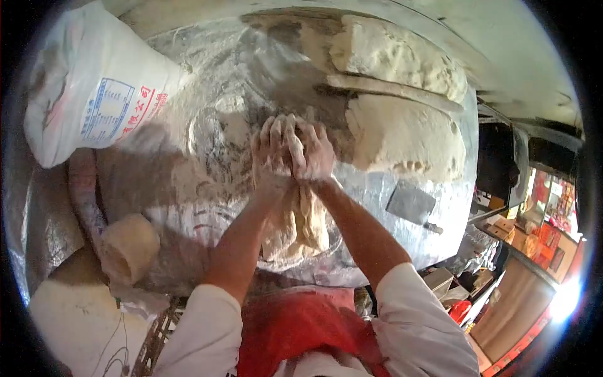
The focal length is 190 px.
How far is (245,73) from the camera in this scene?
0.367 metres

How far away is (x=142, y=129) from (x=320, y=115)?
448 millimetres

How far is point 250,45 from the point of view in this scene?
1.138 ft

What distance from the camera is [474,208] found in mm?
1427

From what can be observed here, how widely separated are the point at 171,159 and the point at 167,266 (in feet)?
1.053

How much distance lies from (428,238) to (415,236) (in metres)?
0.088

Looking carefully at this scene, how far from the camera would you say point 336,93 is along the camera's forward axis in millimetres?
403

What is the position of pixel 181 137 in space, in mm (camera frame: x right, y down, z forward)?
(-266, -124, 377)

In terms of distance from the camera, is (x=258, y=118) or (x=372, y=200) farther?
(x=372, y=200)

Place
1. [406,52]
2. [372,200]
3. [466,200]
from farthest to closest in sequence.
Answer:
[466,200]
[372,200]
[406,52]

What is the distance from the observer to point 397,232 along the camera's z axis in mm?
529

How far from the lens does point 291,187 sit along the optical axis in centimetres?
41.7

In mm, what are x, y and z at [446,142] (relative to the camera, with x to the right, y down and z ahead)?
(358, -117, 346)

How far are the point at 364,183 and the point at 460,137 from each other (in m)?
0.327

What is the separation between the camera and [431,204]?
514mm

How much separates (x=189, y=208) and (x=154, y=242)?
0.494 ft

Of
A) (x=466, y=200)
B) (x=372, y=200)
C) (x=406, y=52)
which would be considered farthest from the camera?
(x=466, y=200)

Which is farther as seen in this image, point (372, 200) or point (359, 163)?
point (372, 200)

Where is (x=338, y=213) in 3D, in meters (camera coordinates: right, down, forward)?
(0.078, 0.041, 0.356)

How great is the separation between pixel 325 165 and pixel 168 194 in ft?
1.254

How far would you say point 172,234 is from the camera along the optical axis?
0.428 meters

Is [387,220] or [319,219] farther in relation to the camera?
[387,220]

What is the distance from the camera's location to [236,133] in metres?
0.400
